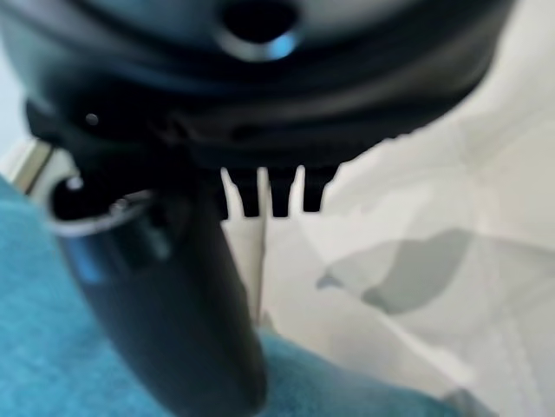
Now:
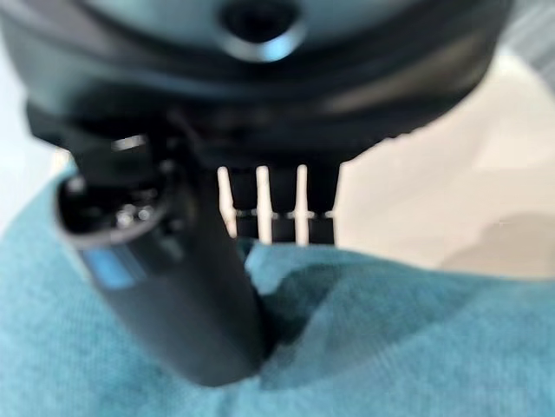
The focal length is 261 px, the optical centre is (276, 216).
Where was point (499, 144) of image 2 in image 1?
out of view
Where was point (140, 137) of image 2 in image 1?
moved
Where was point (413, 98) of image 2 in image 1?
on the gripper
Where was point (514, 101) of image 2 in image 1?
out of view
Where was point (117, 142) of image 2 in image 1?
moved
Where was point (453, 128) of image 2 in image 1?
out of view
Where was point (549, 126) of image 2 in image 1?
out of view
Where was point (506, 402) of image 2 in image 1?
out of view
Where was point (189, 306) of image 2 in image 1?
moved
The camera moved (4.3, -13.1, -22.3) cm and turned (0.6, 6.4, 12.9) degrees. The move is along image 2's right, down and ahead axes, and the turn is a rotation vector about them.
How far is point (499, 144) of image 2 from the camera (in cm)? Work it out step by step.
Match in image 1: out of view, so can't triangulate
Depth by eye ≈ 25.7 cm
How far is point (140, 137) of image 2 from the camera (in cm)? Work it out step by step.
Match in image 1: it moved, so can't triangulate
Depth by eye ≈ 5.7 cm
